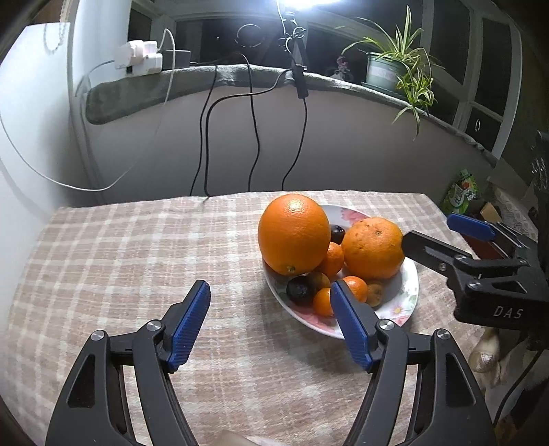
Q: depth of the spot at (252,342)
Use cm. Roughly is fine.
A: Around 17 centimeters
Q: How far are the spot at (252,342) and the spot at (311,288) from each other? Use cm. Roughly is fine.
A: Around 7 centimeters
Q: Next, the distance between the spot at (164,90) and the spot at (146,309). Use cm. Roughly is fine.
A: Around 36 centimeters
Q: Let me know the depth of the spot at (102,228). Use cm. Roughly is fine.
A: Around 24 centimeters
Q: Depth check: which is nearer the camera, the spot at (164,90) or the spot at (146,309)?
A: The spot at (146,309)
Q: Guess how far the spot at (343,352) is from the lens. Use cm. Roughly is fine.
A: Around 16 centimeters
